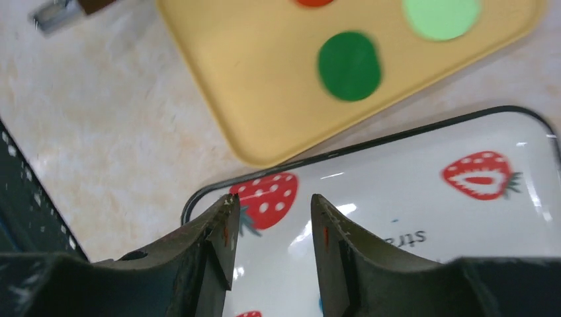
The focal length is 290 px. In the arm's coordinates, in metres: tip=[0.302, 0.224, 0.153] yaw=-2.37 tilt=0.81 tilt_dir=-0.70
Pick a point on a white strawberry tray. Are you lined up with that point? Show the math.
White strawberry tray: pixel (448, 186)
Where the gripper would land, going straight down: (289, 172)
Offset right in the picture ~ 0.151 m
Offset up in the picture ~ -0.011 m
Picture right, in the arm's axes = (cos(yaw), sin(yaw)) = (cos(-2.37), sin(-2.37)) = (-0.717, -0.697)
Picture up, in the arm's axes = (-sin(yaw), cos(yaw)) = (0.697, -0.717)
Move = offset right * picture right + offset up * picture up = 0.151 * (-0.717, -0.697) + (-0.011) * (0.697, -0.717) = (-0.116, -0.097) m
Goal = tip + move = (0.302, 0.224) + (-0.116, -0.097) = (0.186, 0.127) m
Distance to move = sqrt((-0.116)**2 + (-0.097)**2) = 0.151 m
Lined up (within 0.02 m)? 0.151 >= 0.02, so no
